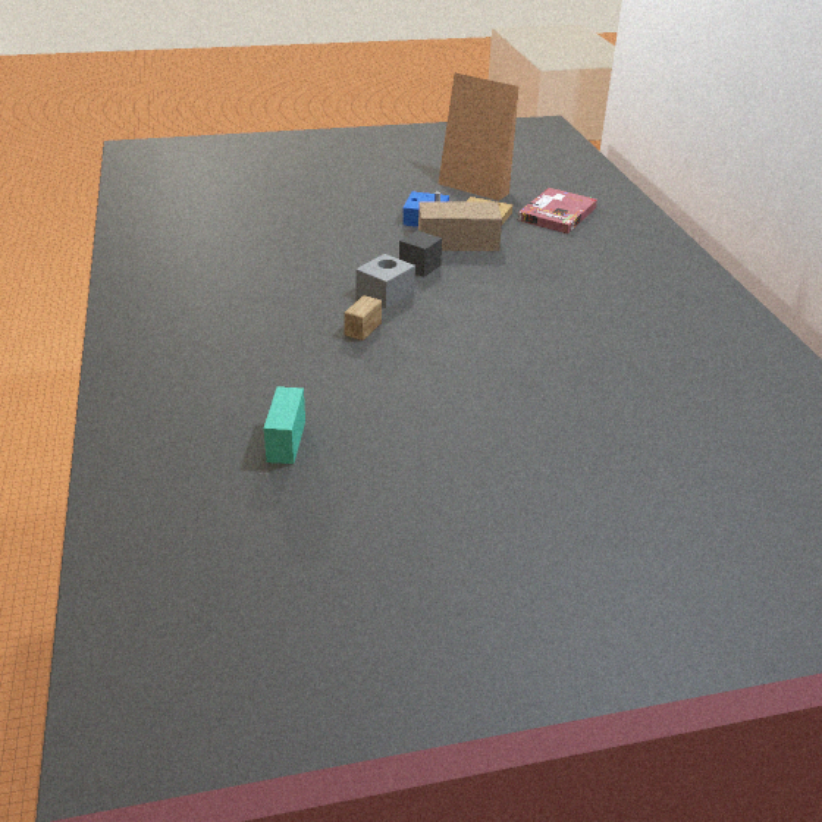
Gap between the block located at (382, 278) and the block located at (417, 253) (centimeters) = 4.1
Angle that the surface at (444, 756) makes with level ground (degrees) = 0
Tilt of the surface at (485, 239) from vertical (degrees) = 0
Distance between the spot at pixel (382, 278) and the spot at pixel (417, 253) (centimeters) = 10.4
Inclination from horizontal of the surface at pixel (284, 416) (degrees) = 0
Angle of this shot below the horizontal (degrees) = 36
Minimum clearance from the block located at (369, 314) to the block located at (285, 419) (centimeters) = 18.6
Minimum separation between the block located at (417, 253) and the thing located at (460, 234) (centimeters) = 2.3
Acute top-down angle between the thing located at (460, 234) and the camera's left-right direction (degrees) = 2
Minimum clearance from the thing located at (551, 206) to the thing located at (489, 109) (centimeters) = 6.1
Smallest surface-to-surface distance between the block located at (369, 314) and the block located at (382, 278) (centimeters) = 3.8
